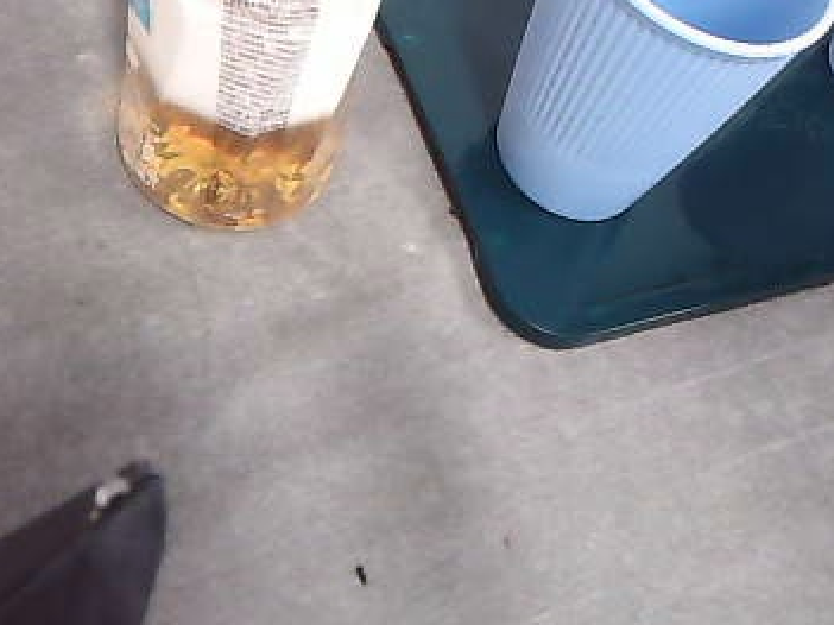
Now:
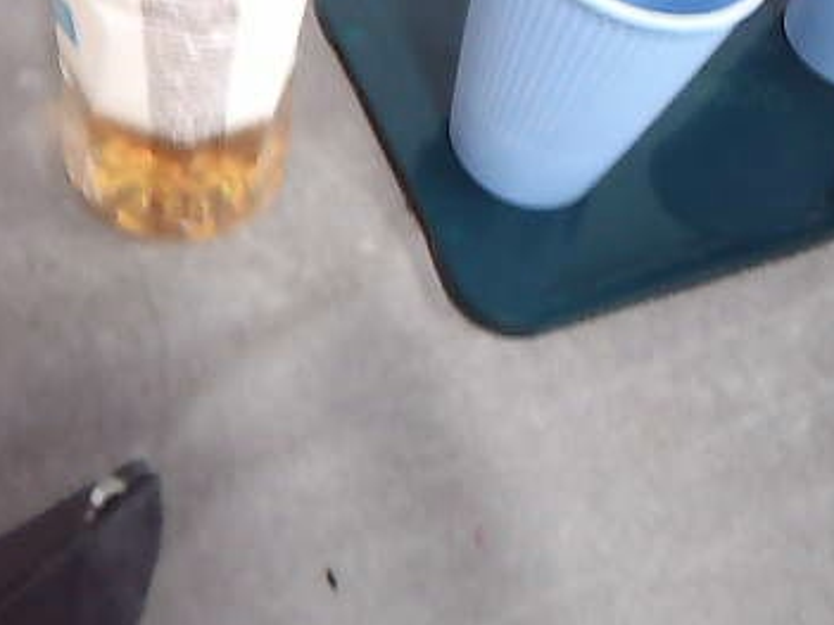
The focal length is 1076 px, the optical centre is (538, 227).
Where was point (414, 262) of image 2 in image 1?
[456, 266]
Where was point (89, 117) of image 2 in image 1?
[154, 102]
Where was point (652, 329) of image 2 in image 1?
[685, 348]
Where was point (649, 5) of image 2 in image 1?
[715, 31]
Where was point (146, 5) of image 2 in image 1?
out of view
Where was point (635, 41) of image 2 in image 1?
[698, 64]
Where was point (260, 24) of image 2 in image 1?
[335, 24]
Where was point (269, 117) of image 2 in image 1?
[330, 114]
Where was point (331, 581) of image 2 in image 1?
[361, 576]
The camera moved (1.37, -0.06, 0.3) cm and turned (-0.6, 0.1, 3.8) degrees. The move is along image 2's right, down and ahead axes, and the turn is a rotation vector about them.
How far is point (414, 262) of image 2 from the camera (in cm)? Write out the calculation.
In image 1: (456, 266)
Lens distortion: small
With the camera's turn undone = (456, 266) rotated by (0.6, -0.1, -3.8) degrees = (457, 260)
Disparity in x = 457 - 414 = 43 px
Pixels from centre = 457 - 538 = -81 px
Depth = (focal length * move right - pixels from centre * move ahead) / disparity = (1076 * 1.37 - (-81) * 0.3) / 43 = (1474.12 - (-24.3)) / 43 = 1498.42 / 43 = 34.8 cm
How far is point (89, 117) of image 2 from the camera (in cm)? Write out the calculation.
In image 1: (154, 102)
Lens distortion: small
With the camera's turn undone = (154, 102) rotated by (0.6, -0.1, -3.8) degrees = (144, 116)
Disparity in x = 144 - 89 = 55 px
Pixels from centre = 144 - 538 = -394 px
Depth = (focal length * move right - pixels from centre * move ahead) / disparity = (1076 * 1.37 - (-394) * 0.3) / 55 = (1474.12 - (-118.2)) / 55 = 1592.32 / 55 = 29.0 cm
